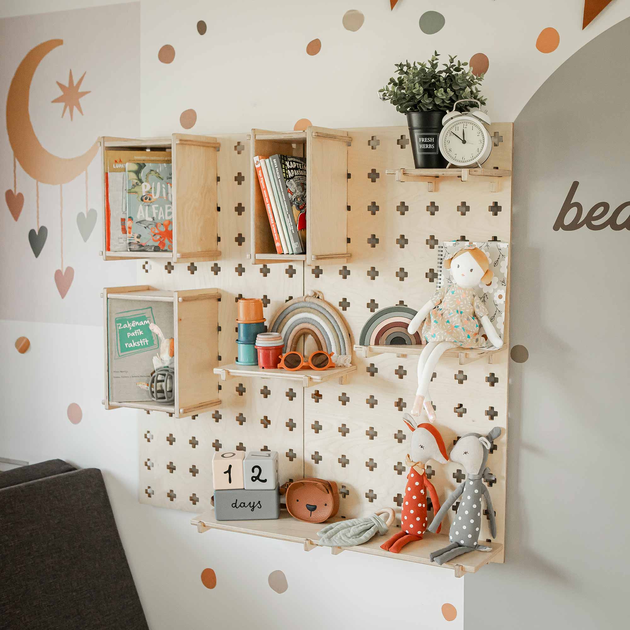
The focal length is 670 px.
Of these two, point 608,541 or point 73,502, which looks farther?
point 73,502

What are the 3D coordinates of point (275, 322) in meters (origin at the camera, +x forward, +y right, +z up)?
(1.91, -0.11, -0.02)

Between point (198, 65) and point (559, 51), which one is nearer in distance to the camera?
point (559, 51)

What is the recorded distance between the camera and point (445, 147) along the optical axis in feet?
5.08

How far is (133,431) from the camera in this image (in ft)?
7.21

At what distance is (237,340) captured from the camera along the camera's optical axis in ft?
6.11

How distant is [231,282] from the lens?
6.50 ft

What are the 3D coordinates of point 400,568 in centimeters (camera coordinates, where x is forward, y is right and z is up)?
(187, 24, -70)

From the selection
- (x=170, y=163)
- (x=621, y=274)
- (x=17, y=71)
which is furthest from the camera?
(x=17, y=71)

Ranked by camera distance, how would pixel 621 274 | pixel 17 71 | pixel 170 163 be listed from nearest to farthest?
pixel 621 274 → pixel 170 163 → pixel 17 71

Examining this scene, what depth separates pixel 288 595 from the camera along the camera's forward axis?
202 centimetres

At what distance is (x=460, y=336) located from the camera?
1580mm

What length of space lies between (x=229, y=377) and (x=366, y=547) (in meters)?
0.57

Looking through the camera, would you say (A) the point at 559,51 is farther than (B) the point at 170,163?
No

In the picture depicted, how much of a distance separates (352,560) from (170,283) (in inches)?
38.7

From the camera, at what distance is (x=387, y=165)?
176 cm

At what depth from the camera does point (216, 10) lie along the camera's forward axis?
1.95m

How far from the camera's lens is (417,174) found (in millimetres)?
1580

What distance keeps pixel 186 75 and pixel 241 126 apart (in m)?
0.25

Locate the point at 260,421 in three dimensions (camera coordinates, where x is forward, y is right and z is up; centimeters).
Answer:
(198, -16, -31)

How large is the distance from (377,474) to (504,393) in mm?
415

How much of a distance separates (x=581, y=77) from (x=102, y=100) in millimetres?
1422

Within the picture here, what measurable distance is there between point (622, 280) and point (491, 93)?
552mm
